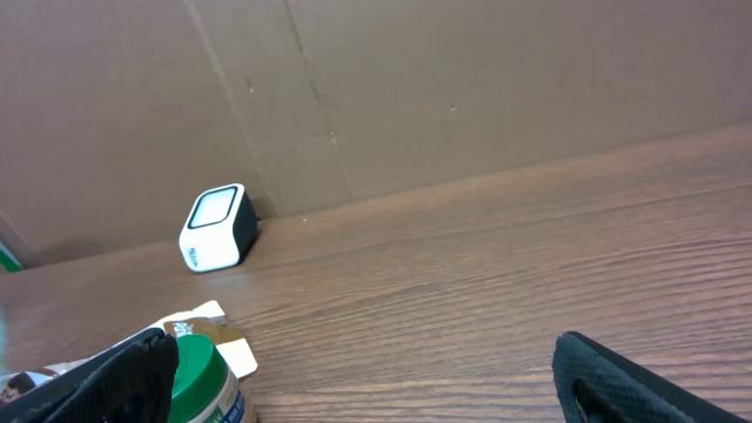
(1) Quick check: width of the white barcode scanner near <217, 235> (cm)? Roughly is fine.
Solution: I'd put it at 12 centimeters.
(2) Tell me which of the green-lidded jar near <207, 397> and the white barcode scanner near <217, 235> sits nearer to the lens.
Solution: The green-lidded jar is the nearer one.
